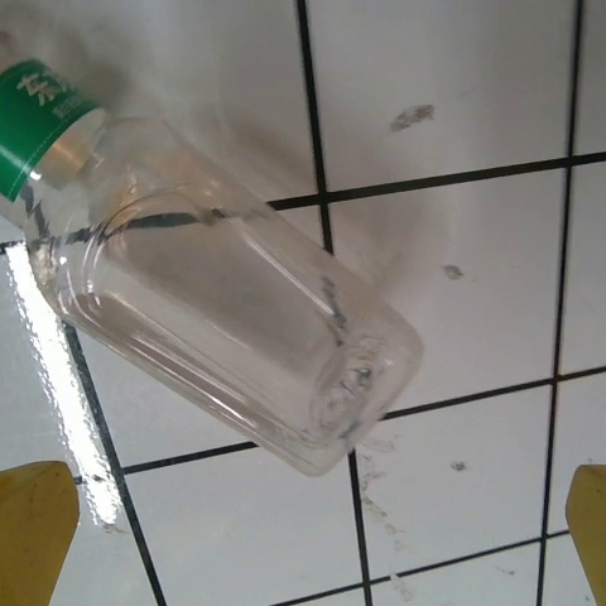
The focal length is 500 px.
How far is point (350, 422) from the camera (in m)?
0.220
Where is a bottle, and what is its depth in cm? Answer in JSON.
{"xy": [229, 274], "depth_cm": 17.8}
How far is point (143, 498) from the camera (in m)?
0.216
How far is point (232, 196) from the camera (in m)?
0.176
